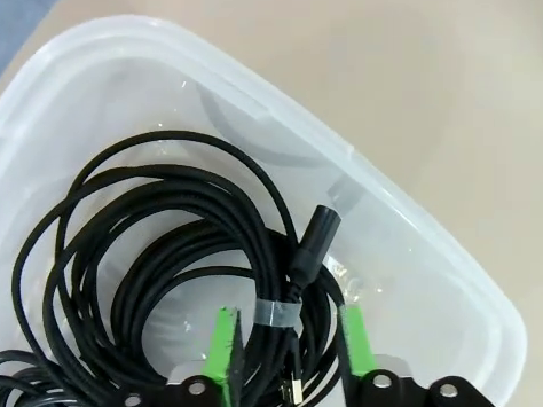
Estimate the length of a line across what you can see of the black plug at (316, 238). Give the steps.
Physical span ~ 4.1 cm
Endpoints: (292, 291), (330, 209)
Span in pixels = sqrt((330 - 292)**2 + (291 - 209)**2) = 90 px
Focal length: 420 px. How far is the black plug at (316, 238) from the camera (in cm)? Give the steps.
Depth = focal length * physical span / span in pixels = 420 * 4.1 / 90 = 19.1 cm
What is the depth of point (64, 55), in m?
0.091
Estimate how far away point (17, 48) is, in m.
0.883
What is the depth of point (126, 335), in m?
0.196
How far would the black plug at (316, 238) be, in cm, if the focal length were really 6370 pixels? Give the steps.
Depth = focal length * physical span / span in pixels = 6370 * 4.1 / 90 = 290.2 cm
